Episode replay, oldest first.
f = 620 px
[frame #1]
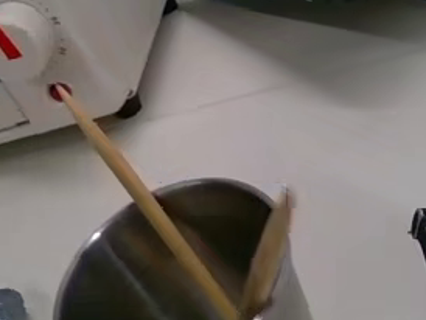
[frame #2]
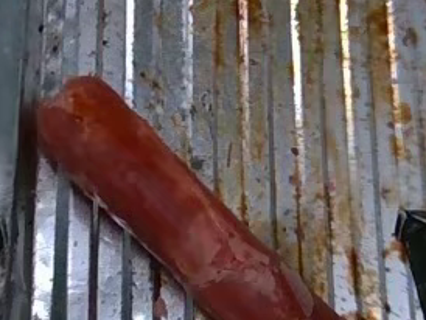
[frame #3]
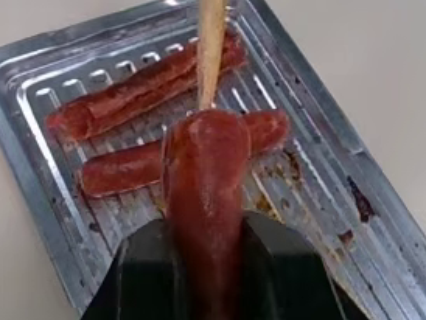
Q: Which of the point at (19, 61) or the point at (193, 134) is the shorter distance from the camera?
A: point at (193, 134)
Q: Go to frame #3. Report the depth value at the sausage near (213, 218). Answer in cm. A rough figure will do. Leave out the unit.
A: 9
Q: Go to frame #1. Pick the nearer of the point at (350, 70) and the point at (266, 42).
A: point at (350, 70)
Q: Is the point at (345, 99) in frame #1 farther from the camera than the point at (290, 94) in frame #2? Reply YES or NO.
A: YES
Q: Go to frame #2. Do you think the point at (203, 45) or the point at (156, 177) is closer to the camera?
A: point at (156, 177)
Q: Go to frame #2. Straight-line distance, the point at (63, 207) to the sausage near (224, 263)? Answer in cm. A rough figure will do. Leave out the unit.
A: 3
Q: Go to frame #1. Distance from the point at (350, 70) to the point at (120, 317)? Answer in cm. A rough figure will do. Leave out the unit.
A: 20
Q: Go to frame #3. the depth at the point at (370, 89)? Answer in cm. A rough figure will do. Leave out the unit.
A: 29
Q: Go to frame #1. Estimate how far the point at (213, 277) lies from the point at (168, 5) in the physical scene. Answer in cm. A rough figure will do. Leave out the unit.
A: 31
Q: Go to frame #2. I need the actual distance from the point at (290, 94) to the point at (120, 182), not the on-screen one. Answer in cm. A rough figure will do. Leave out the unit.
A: 5
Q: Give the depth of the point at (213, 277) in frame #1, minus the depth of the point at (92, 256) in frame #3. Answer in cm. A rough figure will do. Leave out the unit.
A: -4
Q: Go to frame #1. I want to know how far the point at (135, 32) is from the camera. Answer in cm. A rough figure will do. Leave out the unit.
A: 37
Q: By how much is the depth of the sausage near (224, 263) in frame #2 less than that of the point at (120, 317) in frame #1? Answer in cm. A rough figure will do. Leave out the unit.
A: 6
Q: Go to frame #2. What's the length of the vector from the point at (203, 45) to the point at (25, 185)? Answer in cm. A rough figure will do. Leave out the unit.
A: 5
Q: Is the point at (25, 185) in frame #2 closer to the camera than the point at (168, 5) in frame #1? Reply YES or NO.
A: YES
